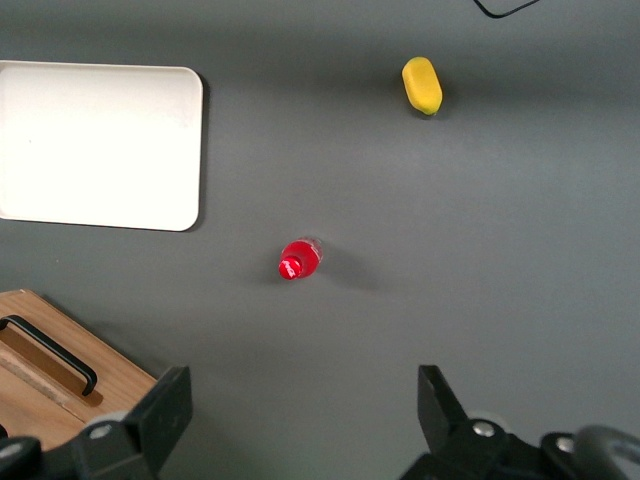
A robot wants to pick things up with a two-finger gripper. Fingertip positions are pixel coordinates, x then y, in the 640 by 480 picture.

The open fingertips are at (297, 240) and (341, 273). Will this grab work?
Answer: No

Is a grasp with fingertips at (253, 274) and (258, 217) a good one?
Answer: No

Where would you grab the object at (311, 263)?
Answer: [[268, 258], [322, 267]]

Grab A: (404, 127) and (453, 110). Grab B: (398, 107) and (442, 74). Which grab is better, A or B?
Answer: B

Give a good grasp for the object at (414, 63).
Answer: [[395, 98], [444, 81]]

